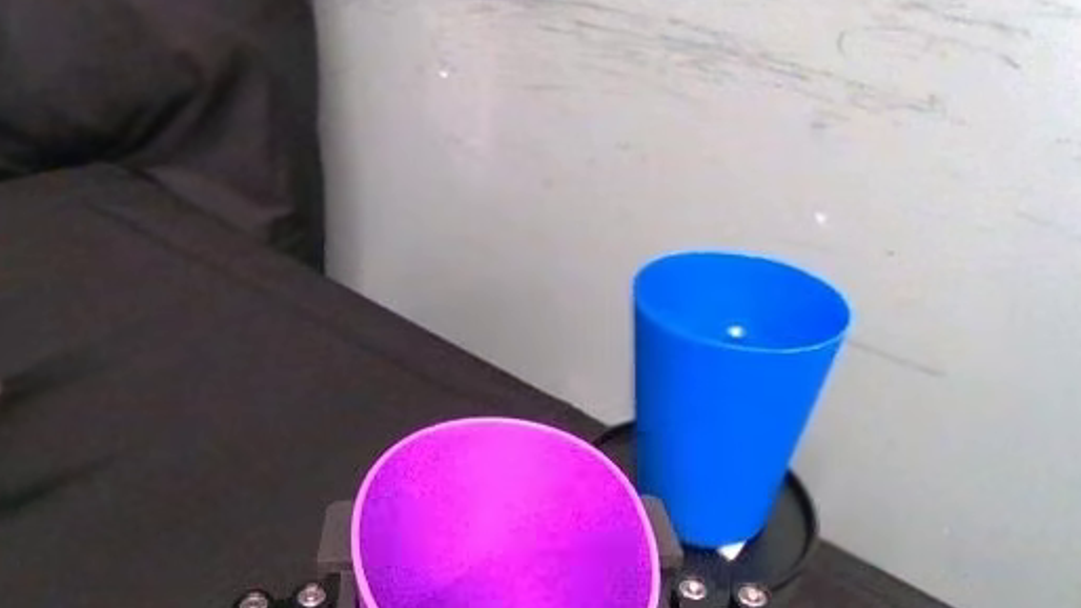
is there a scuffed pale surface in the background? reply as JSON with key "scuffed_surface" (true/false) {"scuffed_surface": true}
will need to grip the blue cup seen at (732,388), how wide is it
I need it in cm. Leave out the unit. 5.2
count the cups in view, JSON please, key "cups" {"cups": 2}
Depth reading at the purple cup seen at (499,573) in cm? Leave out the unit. 17.1
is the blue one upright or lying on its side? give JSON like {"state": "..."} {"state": "upright"}
